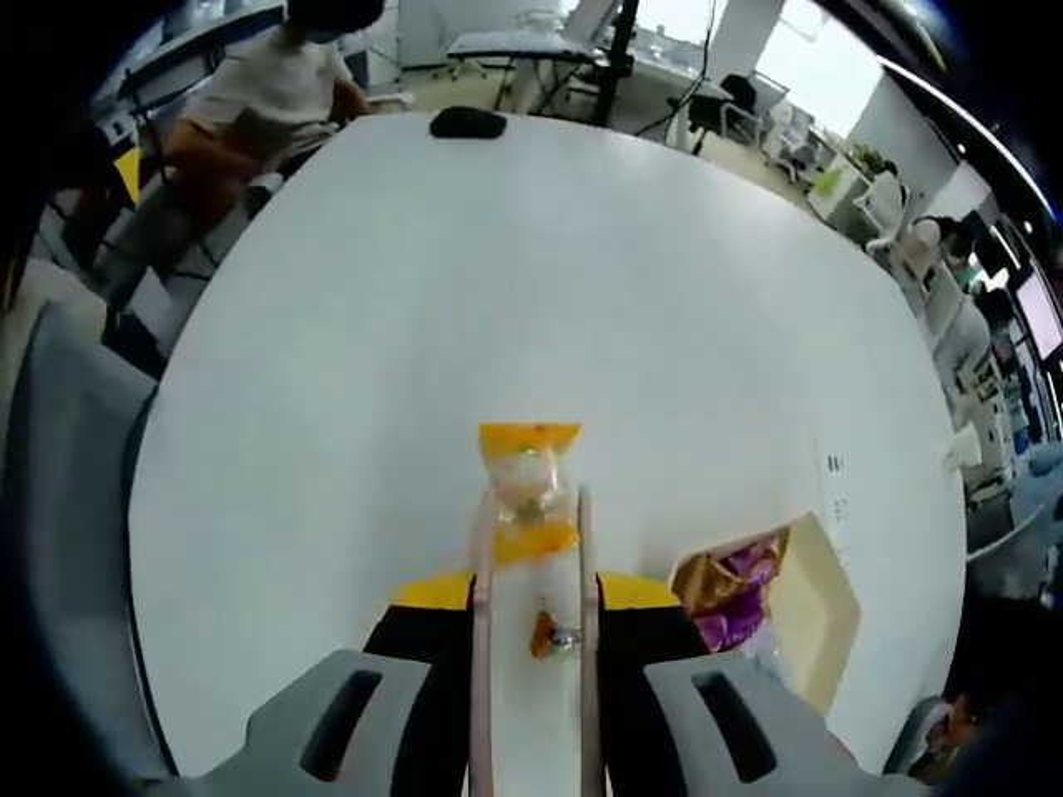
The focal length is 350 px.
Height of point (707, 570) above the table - 0.027 m
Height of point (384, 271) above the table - 0.000 m
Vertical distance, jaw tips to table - 0.054 m
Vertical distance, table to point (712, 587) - 0.025 m
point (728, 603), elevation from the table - 0.022 m
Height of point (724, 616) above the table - 0.022 m
